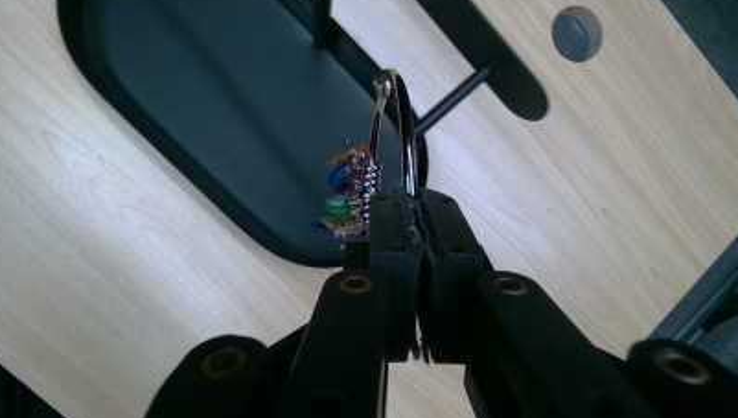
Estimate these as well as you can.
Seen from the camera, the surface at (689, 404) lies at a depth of 4.9 cm.
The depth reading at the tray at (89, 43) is 29.2 cm.
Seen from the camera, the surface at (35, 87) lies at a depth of 29.1 cm.
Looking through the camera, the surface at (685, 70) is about 35.7 cm away.
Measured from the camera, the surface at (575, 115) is 34.5 cm away.
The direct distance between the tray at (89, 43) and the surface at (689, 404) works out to 37.3 cm.
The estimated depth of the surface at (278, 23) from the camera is 30.9 cm.
